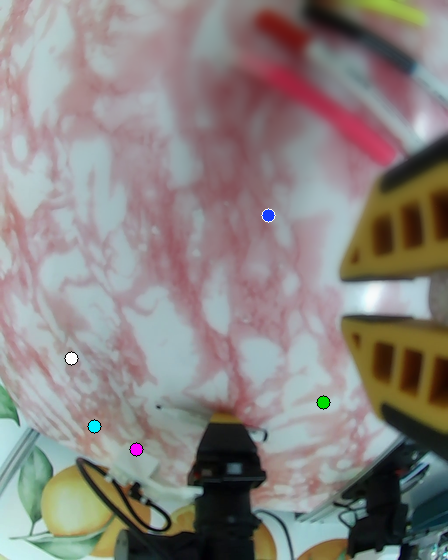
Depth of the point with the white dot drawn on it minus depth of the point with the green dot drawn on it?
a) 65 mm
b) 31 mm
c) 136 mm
a
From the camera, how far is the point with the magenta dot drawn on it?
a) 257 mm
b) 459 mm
a
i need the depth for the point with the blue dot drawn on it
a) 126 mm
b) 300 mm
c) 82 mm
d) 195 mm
d
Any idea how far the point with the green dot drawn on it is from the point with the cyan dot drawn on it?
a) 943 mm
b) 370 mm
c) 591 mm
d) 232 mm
b
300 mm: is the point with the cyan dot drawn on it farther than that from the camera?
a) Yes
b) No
a
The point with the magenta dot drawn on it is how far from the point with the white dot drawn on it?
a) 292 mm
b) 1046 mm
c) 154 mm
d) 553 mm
c
